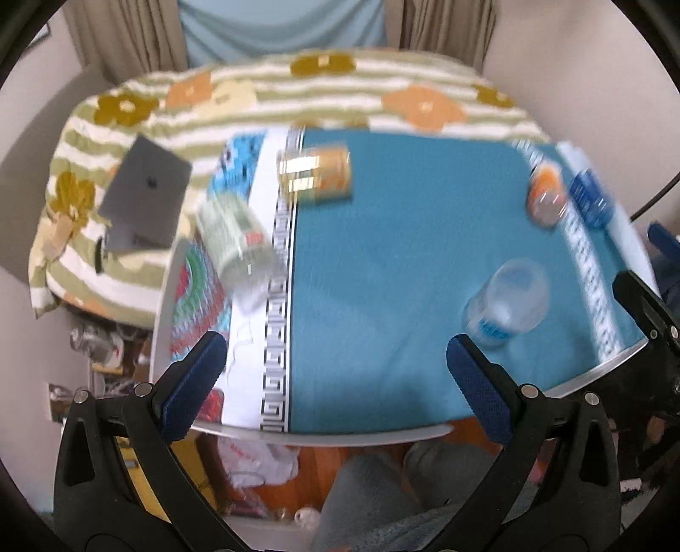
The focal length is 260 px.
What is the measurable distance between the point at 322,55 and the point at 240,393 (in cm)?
123.0

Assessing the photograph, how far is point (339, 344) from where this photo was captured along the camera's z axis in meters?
0.246

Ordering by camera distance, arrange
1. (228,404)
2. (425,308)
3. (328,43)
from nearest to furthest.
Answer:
(228,404) → (425,308) → (328,43)

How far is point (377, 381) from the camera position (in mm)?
228

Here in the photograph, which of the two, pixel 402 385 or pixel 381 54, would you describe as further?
pixel 381 54

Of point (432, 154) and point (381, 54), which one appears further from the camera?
point (381, 54)

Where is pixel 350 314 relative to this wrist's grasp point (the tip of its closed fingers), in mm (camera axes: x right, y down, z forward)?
(12, 19, 129)

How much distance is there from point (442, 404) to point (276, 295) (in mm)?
205

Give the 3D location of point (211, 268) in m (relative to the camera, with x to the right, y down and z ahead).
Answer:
(-0.149, 0.008, 0.280)

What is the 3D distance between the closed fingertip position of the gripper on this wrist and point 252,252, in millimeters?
137

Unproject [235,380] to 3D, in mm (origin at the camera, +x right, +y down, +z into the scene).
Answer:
(-102, 119, 226)

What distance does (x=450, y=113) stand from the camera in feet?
2.351

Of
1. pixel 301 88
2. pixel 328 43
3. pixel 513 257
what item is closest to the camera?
pixel 513 257

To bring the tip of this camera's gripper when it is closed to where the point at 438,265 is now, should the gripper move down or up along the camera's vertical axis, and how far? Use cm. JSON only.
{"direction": "up", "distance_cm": 3.0}

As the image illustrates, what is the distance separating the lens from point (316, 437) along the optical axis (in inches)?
7.88

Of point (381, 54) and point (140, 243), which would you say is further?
point (381, 54)

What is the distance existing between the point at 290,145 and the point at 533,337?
0.430 metres

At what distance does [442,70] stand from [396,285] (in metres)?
1.150

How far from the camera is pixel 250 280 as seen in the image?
0.275m

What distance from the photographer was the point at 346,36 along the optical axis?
1061 millimetres

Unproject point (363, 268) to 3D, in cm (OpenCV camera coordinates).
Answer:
(2.7, 0.7, 28.2)

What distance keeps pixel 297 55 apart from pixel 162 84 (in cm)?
68.2

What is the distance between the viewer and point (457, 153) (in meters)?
0.370

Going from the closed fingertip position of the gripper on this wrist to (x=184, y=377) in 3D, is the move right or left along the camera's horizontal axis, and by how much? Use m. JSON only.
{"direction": "left", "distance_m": 0.052}

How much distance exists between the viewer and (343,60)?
0.852 m

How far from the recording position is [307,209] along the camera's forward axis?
318 millimetres

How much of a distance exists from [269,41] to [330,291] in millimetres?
1498
